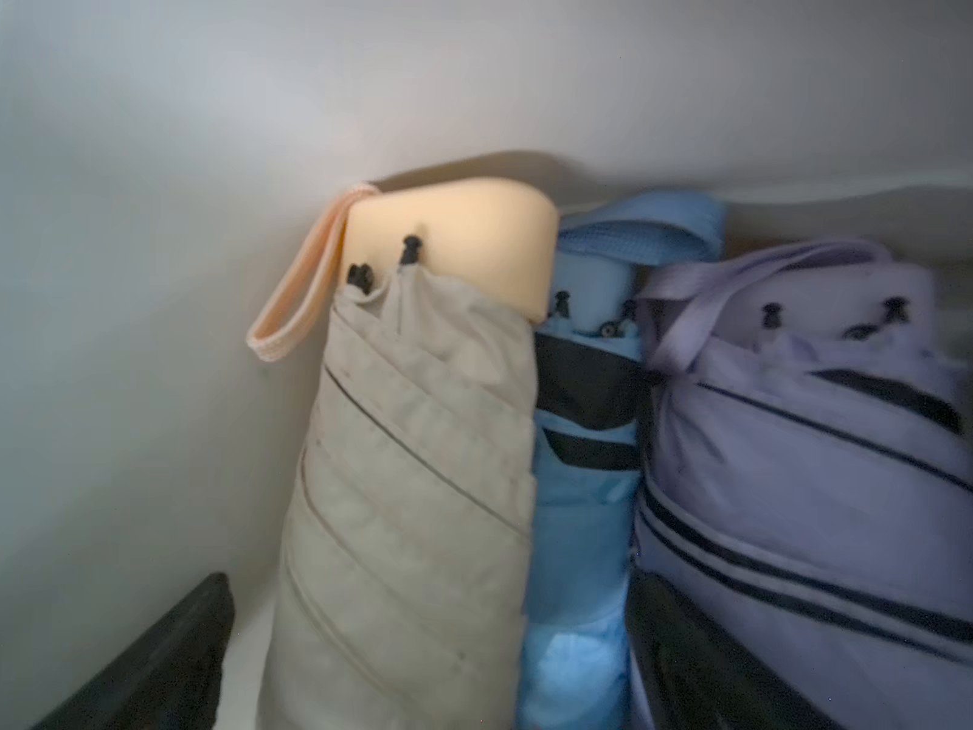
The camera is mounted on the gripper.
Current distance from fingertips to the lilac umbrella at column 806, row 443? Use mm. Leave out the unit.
85
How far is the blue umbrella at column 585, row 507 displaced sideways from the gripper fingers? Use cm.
right: 3.8
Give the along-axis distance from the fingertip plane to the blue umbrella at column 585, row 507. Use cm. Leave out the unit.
1.4
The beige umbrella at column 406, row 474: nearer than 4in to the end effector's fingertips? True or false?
true
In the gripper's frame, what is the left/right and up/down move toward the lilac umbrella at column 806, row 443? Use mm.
right: 77, up: 35
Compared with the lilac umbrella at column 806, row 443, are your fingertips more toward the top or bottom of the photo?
bottom
